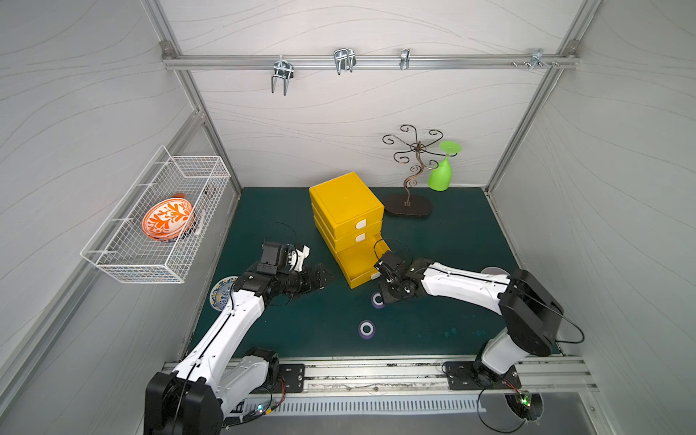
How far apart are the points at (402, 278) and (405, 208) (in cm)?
54.6
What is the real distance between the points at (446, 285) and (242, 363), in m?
0.492
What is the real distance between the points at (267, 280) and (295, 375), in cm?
36.1
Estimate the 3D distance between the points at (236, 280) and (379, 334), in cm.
47.7
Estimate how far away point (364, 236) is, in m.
0.936
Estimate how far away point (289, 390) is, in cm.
73.3
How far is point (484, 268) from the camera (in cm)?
90.6
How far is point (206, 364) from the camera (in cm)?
42.2
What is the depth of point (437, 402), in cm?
72.0
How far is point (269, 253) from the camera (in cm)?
63.5
